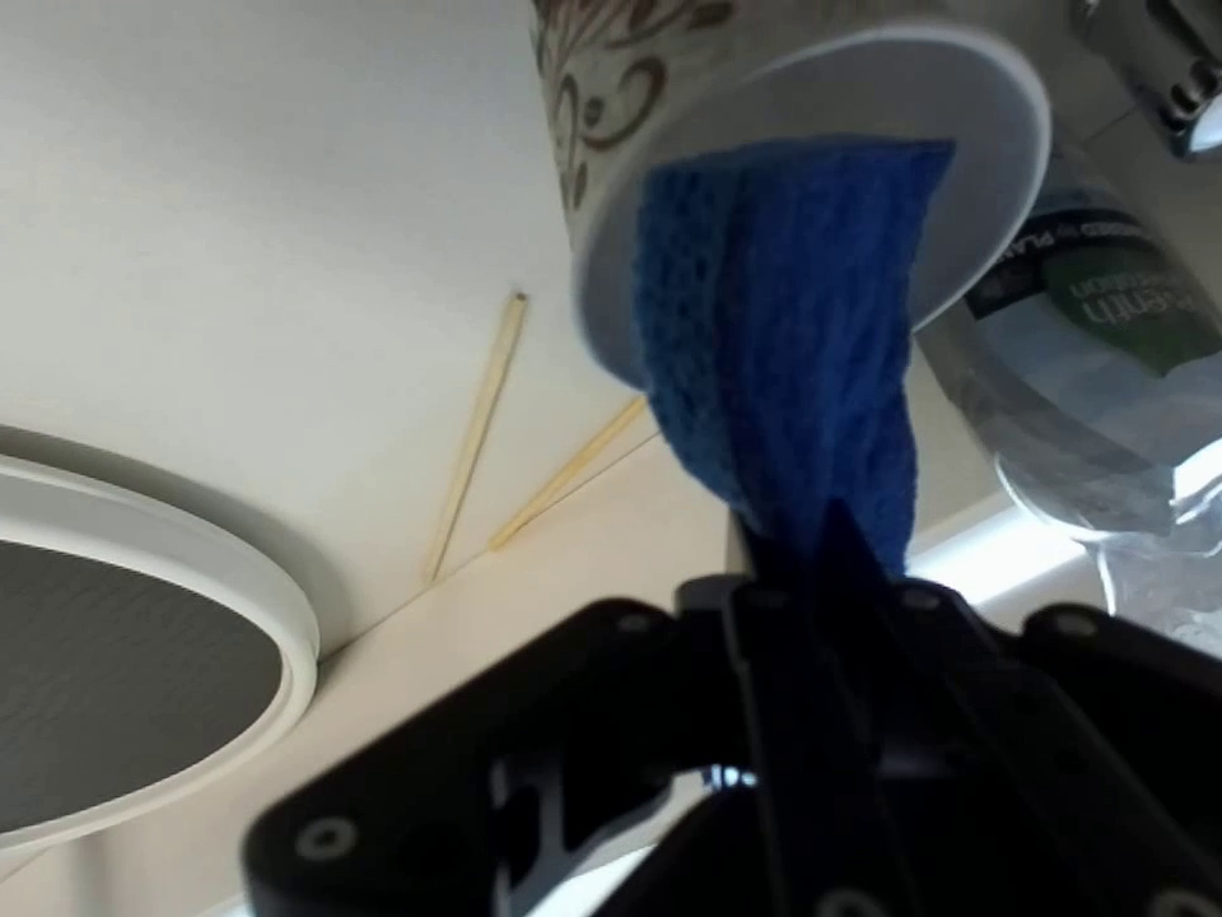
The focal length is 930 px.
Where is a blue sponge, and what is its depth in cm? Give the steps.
Position in the image: (801, 293)
Opposite edges: (636, 328), (909, 358)
Span in the image = sqrt((909 - 636)**2 + (358 - 328)**2) = 275 px
Real span ~ 4.4 cm
Depth = focal length * real span / span in the image = 930 * 4.4 / 275 = 14.9 cm
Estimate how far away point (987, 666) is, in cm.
10.5
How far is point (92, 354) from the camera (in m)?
0.297
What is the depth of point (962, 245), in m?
0.177
